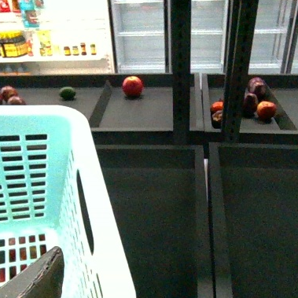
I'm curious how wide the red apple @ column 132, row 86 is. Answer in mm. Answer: Around 94 millimeters
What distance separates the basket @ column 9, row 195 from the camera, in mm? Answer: Around 405 millimeters
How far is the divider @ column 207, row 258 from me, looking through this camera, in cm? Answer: Around 55.2 centimeters
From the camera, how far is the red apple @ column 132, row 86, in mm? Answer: Around 1375 millimeters
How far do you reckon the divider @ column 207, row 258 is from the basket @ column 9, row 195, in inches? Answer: Around 13.1 inches
